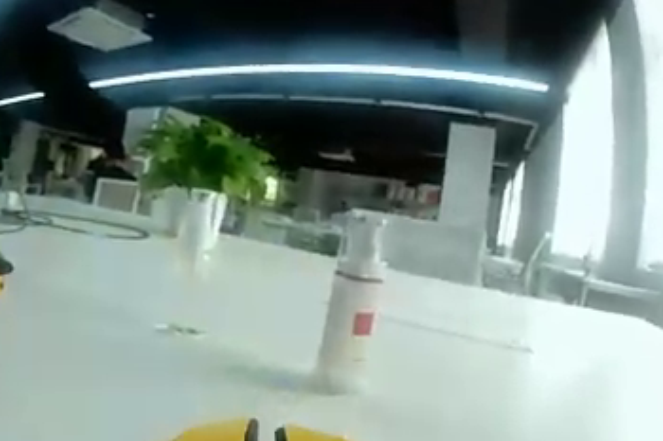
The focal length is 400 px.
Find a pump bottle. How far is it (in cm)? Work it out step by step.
Pixel: (349, 320)
Edge pixels: (330, 296), (377, 305)
Span in the image = sqrt((377 - 330)^2 + (305 - 296)^2) = 48 px
True span ≈ 3.1 cm
Distance = focal length * true span / span in the image = 400 * 3.1 / 48 = 25.8 cm
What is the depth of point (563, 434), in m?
0.194
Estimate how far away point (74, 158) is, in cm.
463.7
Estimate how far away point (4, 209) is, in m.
0.917
